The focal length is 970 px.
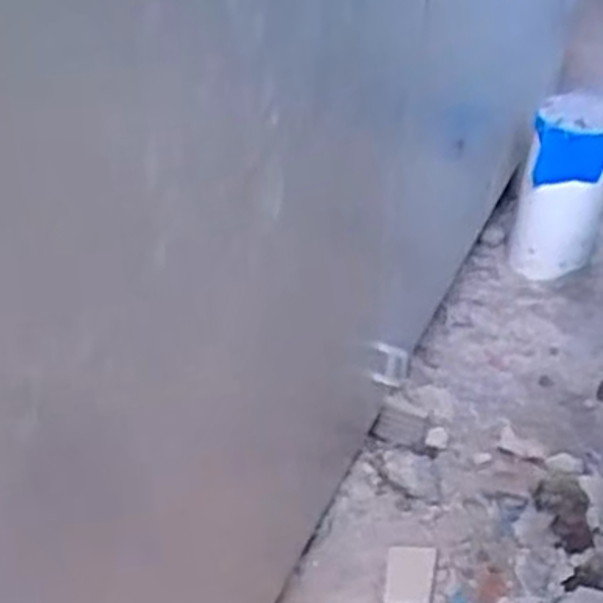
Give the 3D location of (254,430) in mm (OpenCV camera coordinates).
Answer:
(-31, 86, 640)

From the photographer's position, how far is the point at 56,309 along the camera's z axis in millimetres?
506

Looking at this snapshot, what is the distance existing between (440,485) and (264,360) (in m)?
0.17

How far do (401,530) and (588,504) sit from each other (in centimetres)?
12.7

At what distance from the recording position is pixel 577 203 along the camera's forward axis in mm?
880

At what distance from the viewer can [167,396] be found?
23.29 inches

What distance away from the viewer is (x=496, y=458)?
2.357ft

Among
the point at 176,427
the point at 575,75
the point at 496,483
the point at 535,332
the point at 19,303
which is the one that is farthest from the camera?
the point at 575,75

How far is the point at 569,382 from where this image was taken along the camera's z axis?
83.6cm

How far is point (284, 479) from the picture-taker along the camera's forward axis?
65.0cm

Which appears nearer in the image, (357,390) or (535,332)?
(357,390)

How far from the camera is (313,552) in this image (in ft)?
2.06

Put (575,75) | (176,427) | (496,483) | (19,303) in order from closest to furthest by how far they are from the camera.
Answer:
(19,303) → (176,427) → (496,483) → (575,75)

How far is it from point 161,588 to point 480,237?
0.49m

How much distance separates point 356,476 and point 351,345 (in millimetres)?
95

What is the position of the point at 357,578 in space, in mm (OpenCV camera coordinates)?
(36, 179, 617)

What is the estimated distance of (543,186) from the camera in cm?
87.9

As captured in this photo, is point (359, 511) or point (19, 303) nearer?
point (19, 303)

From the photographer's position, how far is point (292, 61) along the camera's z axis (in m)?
0.36

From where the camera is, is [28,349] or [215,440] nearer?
[28,349]

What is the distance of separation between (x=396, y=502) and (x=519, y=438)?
14.3 cm

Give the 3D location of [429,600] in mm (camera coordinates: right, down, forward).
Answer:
(80, 186, 596)

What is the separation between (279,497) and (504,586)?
0.15 metres
